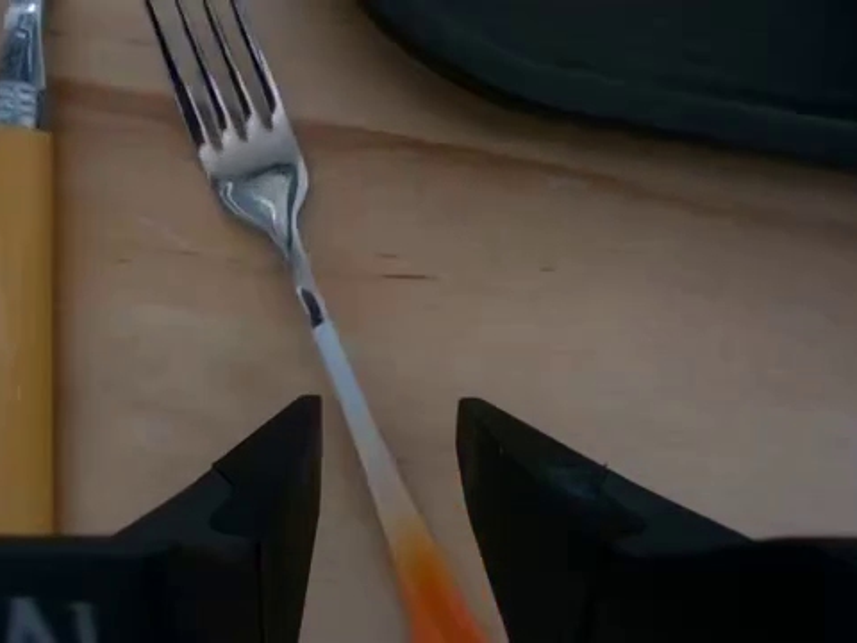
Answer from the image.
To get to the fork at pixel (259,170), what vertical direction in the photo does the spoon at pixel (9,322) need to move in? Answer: up
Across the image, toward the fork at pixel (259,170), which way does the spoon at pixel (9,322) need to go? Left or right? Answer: right
